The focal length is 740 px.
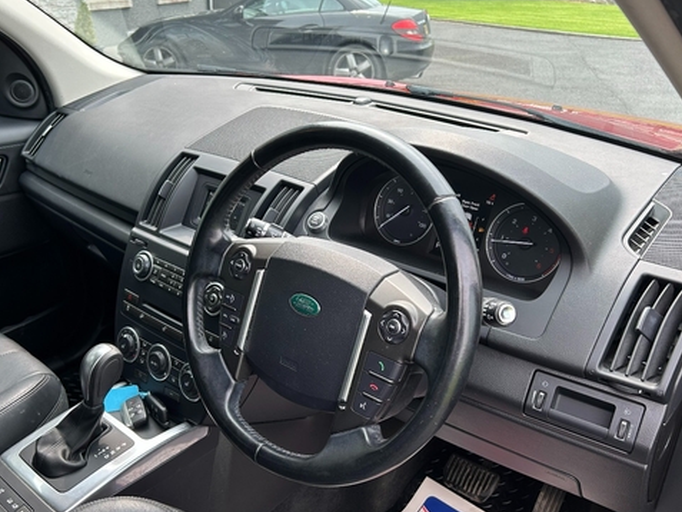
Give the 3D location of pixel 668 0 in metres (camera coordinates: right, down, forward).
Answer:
(0.28, -0.21, 0.64)

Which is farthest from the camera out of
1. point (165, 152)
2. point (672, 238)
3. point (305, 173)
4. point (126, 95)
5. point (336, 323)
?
point (126, 95)

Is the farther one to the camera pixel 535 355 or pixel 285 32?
pixel 285 32

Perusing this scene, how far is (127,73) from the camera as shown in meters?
2.50

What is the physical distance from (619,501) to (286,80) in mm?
1536

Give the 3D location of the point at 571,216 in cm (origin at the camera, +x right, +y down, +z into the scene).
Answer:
(40, -7, 129)

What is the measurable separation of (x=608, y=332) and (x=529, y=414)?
20cm

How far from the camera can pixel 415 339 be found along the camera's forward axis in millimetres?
1056

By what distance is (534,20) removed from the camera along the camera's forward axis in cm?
174

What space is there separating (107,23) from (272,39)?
24.6 inches

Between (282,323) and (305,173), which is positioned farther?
(305,173)

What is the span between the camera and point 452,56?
2.05 m

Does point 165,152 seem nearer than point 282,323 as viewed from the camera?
No

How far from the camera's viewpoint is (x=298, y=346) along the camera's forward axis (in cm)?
115

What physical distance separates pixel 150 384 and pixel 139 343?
0.34 ft

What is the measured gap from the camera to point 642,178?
4.89 feet

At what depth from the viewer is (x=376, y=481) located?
2052mm

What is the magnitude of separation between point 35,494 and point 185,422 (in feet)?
1.08

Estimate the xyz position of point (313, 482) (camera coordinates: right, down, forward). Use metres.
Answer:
(-0.04, 0.34, 1.10)

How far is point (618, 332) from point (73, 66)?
1.88m

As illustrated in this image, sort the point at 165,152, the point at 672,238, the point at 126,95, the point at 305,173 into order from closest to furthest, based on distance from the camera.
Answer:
the point at 672,238, the point at 305,173, the point at 165,152, the point at 126,95

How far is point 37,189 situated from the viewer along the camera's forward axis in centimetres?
223

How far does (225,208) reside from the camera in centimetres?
130
